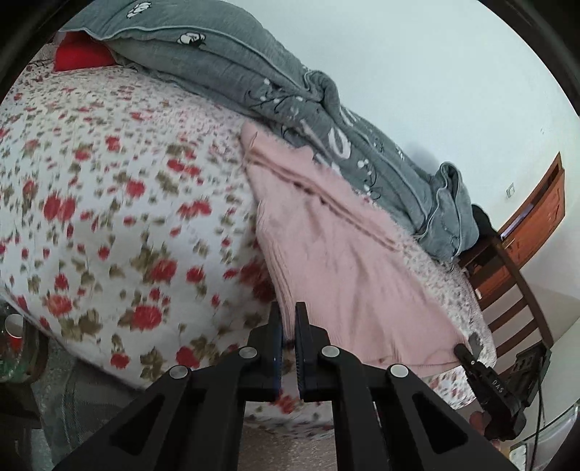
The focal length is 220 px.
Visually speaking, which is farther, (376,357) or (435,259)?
(435,259)

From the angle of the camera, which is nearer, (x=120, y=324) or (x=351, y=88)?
(x=120, y=324)

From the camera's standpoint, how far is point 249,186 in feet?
0.895

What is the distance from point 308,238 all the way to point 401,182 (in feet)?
1.815

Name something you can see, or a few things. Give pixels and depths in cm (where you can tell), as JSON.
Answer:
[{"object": "rose-print cover", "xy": [108, 217], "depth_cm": 13.6}, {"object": "wooden chair", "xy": [521, 282]}, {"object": "pink ribbed knit garment", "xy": [336, 261], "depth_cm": 26.1}, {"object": "grey quilt", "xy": [290, 105], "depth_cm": 49.7}, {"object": "wooden door", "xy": [536, 221]}, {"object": "red pillow", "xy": [79, 58]}]

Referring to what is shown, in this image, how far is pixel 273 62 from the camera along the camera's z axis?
0.438m

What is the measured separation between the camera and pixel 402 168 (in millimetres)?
655

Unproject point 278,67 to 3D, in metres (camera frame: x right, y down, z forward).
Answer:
(-0.024, -0.498, 0.451)

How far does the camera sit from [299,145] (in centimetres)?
57.0

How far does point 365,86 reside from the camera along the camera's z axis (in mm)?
706

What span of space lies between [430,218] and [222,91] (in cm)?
80.6

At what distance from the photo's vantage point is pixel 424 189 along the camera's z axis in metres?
0.696

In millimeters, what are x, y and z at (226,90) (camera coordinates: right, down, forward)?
(-160, -424, 460)

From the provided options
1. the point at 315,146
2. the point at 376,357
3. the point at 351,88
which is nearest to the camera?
the point at 376,357

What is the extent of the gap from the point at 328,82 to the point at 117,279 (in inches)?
26.77

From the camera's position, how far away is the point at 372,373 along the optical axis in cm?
6.8

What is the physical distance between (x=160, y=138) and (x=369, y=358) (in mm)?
354

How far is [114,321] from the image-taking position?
12.0cm
